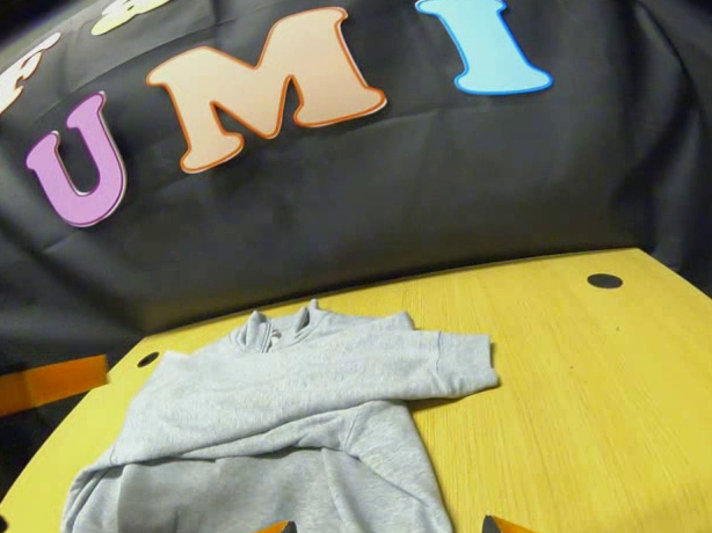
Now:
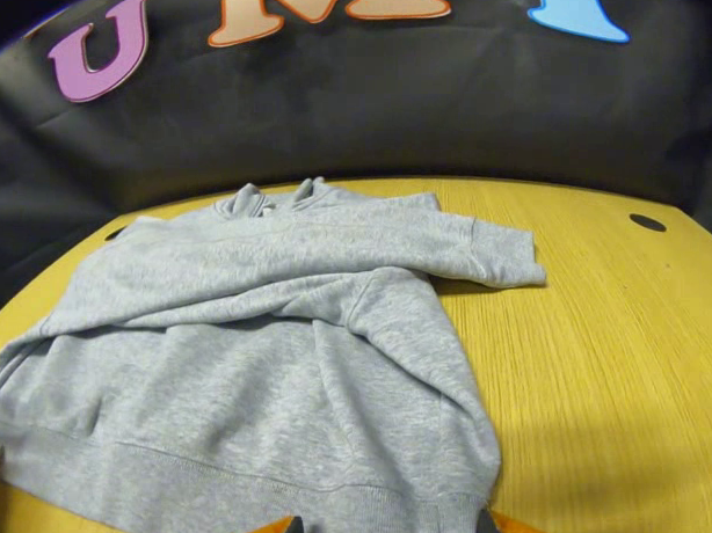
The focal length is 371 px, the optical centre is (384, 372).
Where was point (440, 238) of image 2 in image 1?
[412, 357]
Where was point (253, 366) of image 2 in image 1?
[284, 487]
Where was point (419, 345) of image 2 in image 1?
[394, 462]
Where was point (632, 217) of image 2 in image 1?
[590, 279]
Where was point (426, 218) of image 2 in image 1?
[401, 339]
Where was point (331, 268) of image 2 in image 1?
[327, 408]
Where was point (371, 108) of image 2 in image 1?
[342, 225]
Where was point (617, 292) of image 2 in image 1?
[563, 375]
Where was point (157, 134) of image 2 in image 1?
[163, 266]
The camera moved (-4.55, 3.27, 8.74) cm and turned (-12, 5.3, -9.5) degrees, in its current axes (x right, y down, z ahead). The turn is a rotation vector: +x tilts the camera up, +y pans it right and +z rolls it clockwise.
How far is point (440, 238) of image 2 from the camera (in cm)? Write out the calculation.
Same point in image 1: (412, 357)
Lens distortion: too large to triangulate
Estimated depth ~ 28.9 cm
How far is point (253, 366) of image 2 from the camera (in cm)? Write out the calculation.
Same point in image 1: (284, 487)
Lens distortion: too large to triangulate
Estimated depth ~ 20.9 cm
